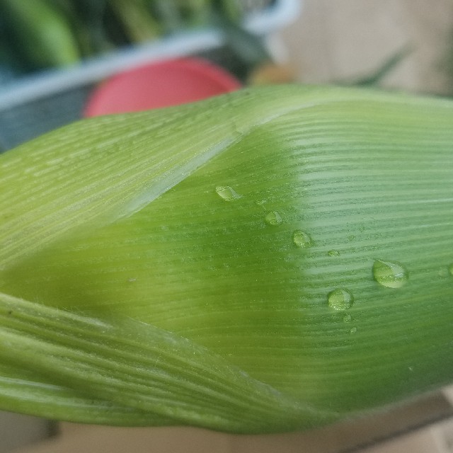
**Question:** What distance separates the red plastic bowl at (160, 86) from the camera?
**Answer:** Around 596mm.

